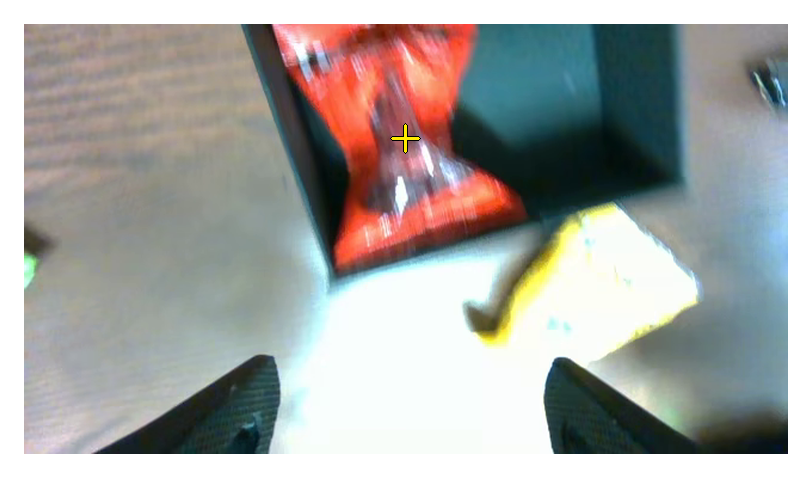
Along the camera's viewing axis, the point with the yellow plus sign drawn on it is 0.212 m out.
